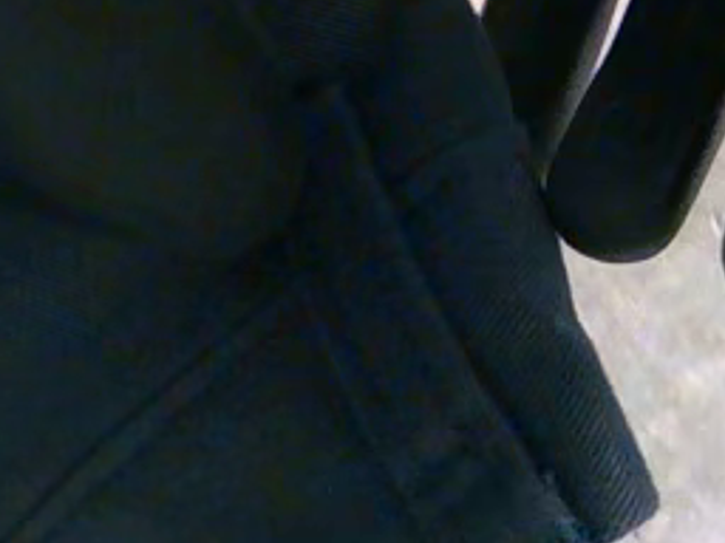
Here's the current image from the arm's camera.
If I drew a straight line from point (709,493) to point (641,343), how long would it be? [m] Around 0.087 metres.
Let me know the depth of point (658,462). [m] Somewhere near 0.588 metres.
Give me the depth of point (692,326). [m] About 0.586 metres from the camera.
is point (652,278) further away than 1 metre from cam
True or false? false
